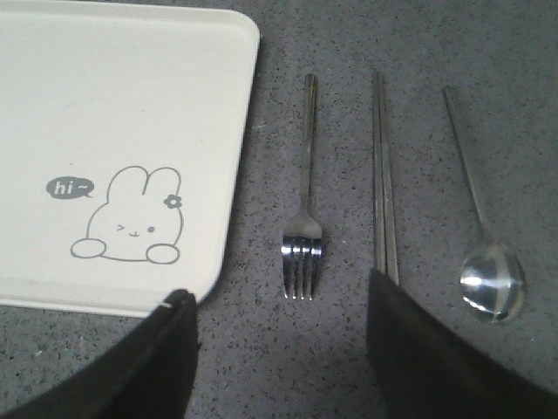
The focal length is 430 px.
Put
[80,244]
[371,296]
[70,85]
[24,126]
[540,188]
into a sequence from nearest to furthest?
[371,296] → [80,244] → [540,188] → [24,126] → [70,85]

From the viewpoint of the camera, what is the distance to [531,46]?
36.1 cm

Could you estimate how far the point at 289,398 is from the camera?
0.227 m

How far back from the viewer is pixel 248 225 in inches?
10.94

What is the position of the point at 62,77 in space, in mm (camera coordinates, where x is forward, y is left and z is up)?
(344, 170, 97)

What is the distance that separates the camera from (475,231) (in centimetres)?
27.4

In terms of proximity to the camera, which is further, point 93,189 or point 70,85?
point 70,85

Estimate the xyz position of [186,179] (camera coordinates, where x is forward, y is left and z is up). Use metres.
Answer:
(0.294, 0.062, 0.014)

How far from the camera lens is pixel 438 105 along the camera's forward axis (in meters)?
0.329

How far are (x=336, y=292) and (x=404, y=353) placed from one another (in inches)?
6.65

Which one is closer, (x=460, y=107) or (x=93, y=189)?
(x=93, y=189)

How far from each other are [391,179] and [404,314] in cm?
21.2

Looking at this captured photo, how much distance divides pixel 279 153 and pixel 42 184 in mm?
163

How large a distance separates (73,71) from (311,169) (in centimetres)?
21.0

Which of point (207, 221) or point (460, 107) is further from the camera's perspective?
point (460, 107)

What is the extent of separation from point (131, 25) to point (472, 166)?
0.984 feet

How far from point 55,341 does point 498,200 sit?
0.934ft

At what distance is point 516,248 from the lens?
268mm

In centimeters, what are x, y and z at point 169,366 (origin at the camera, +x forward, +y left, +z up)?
(9.0, 2.2, -3.5)

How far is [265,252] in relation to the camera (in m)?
0.268

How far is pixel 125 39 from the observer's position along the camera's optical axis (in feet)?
1.200

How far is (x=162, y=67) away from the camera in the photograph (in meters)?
0.349

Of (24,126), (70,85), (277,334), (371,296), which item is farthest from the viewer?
(70,85)
